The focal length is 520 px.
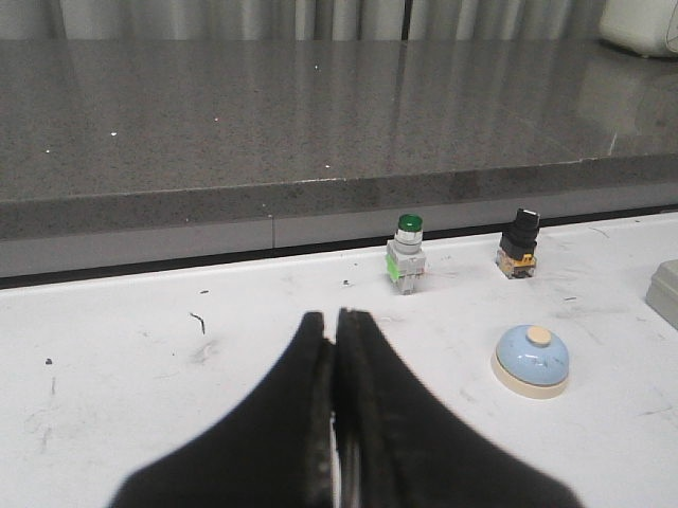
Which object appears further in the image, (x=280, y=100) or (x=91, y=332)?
(x=280, y=100)

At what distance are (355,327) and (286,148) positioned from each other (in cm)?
51.3

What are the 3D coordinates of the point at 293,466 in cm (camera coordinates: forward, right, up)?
(6.3, -0.6, -2.8)

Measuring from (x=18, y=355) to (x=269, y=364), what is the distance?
0.211 metres

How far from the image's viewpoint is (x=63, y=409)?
0.398 meters

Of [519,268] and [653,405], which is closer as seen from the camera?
[653,405]

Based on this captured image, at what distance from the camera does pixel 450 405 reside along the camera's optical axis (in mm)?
420

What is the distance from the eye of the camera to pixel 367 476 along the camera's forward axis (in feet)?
0.247

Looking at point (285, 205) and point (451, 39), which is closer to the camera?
point (285, 205)

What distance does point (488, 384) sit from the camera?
17.38 inches

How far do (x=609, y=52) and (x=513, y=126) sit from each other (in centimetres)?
61.4

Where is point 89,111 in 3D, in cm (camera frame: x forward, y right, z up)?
(66.8, -31.9, 15.2)

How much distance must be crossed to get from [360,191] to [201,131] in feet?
0.717

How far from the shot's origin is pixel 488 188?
23.87 inches

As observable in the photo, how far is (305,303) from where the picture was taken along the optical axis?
20.42 inches

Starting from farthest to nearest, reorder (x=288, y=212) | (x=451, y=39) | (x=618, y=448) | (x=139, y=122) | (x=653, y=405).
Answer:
(x=451, y=39)
(x=139, y=122)
(x=288, y=212)
(x=653, y=405)
(x=618, y=448)

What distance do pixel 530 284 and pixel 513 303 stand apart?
44 millimetres

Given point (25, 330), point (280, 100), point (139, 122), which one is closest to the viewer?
point (25, 330)

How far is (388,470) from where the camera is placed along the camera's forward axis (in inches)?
2.64

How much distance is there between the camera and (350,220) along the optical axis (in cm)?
58.7

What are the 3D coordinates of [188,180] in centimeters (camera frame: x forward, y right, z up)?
(52.3, -15.3, 5.0)

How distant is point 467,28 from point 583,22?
12.21 inches

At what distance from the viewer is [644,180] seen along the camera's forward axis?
668 millimetres
